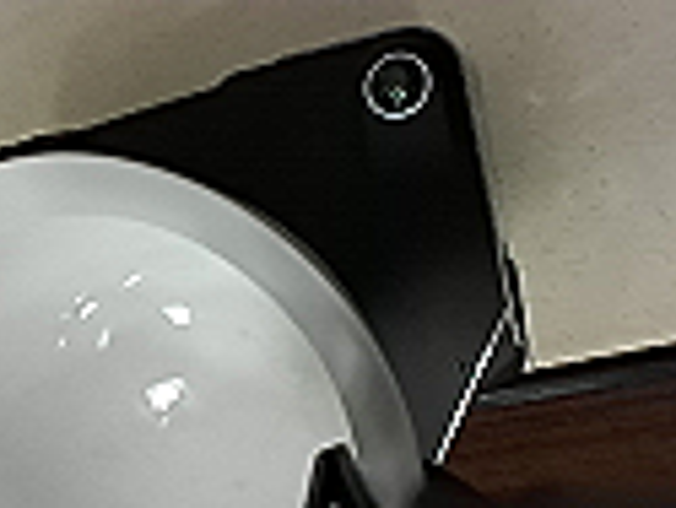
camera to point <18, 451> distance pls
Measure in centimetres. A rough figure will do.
I'd estimate 16 cm.
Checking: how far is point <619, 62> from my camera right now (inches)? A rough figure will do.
It's roughly 21 in from the lens.
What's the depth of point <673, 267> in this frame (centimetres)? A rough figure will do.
I'd estimate 63 cm.
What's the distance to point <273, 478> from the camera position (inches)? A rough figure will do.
That's 6 in.
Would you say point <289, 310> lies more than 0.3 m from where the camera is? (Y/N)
N.
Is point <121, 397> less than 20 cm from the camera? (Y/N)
Y.
